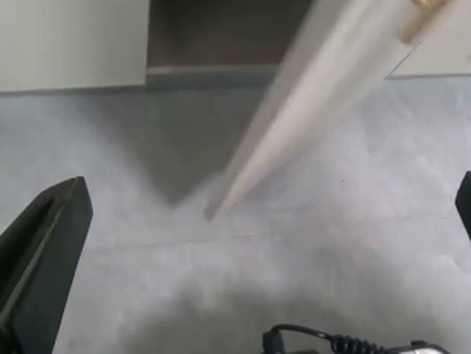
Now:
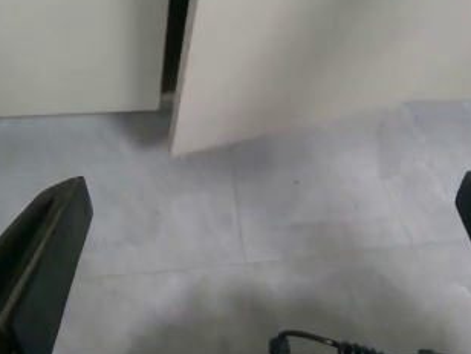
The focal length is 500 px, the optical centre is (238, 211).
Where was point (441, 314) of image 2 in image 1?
[428, 285]
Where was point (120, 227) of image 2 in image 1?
[109, 203]
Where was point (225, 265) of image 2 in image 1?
[215, 239]
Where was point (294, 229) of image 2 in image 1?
[282, 203]
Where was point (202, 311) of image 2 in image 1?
[193, 284]
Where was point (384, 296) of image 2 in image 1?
[372, 267]
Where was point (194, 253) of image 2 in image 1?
[184, 228]
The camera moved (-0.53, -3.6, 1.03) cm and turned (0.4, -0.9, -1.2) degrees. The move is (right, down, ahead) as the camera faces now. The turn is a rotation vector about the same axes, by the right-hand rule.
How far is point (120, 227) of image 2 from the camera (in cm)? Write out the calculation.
In image 1: (109, 203)
Lens distortion: small
Without the rotation = (109, 203) rotated by (-0.4, 0.9, 1.2) degrees = (118, 204)
Shift in y = 204 − 227 = -23 px
Pixels from centre = 204 − 211 = -7 px
Depth = (focal length × move down − pixels from centre × move ahead) ÷ shift = (500 × (-3.6) − (-7) × 1.03) ÷ (-23) = (-1800 − (-7.21)) ÷ (-23) = -1792.79 ÷ (-23) = 77.9 cm
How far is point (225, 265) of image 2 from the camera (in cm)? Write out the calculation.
In image 1: (215, 239)
Lens distortion: small
Without the rotation = (215, 239) rotated by (-0.4, 0.9, 1.2) degrees = (222, 242)
Shift in y = 242 − 265 = -23 px
Pixels from centre = 242 − 211 = 31 px
Depth = (focal length × move down − pixels from centre × move ahead) ÷ shift = (500 × (-3.6) − 31 × 1.03) ÷ (-23) = (-1800 − 31.93) ÷ (-23) = -1831.93 ÷ (-23) = 79.6 cm
